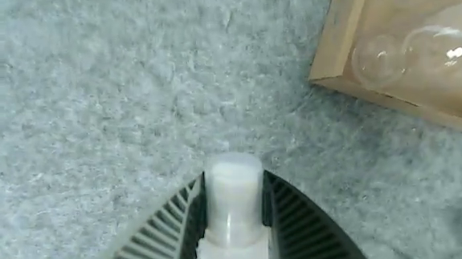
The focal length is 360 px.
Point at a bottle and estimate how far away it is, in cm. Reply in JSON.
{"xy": [448, 50], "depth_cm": 24.3}
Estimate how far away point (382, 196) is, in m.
0.254
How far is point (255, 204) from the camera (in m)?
0.125
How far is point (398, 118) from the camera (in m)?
0.248
